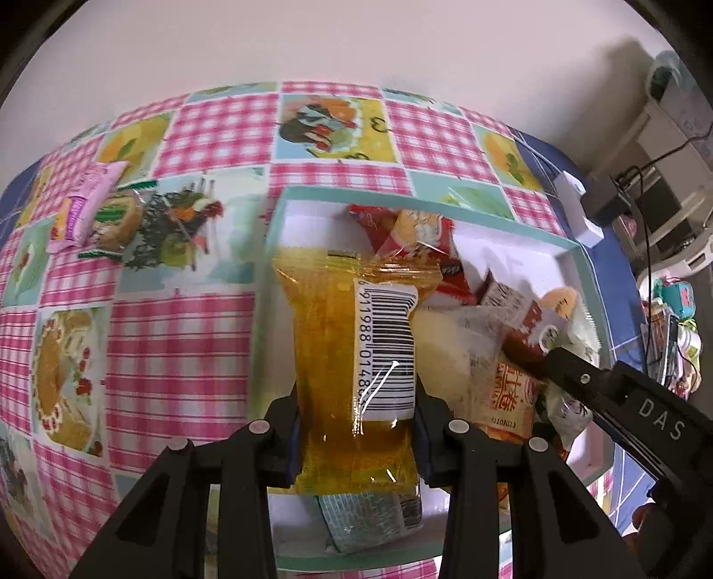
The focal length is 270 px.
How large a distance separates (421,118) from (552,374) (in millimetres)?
298

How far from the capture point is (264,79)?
24.0 cm

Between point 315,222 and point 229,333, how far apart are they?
0.312 ft

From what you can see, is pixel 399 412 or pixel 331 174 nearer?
pixel 399 412

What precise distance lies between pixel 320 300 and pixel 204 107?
11.73 inches

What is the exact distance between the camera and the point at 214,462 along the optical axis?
62 millimetres

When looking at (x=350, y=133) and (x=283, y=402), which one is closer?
(x=283, y=402)

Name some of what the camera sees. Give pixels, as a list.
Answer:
- clear-wrapped cake [118, 218]
- clear orange snack packet [351, 356]
- pink packet [87, 200]

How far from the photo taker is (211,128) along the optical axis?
206 millimetres

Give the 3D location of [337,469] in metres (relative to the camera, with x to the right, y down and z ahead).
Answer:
(-0.007, 0.058, 0.085)

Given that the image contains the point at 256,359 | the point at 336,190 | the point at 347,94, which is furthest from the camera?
the point at 347,94

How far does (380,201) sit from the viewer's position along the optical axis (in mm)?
178

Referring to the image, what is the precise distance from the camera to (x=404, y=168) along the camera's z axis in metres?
0.229

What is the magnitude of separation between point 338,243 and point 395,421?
5.10 inches

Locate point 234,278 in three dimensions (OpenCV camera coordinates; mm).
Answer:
(-78, -18, 165)

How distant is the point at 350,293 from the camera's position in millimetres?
93

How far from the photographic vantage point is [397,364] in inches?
3.45

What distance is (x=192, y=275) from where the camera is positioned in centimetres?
16.0
